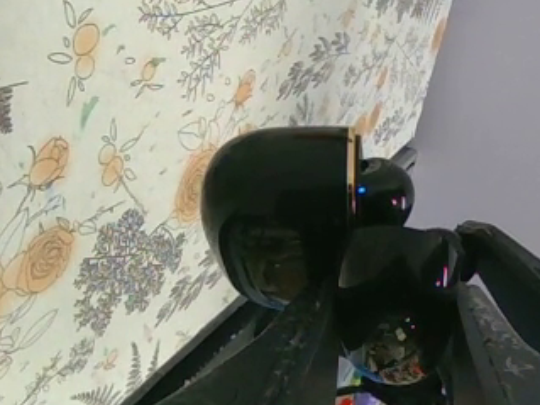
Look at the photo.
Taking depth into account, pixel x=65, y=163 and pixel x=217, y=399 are 20 cm apart.
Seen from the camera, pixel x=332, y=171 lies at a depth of 13 cm.
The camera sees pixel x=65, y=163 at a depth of 28 cm.
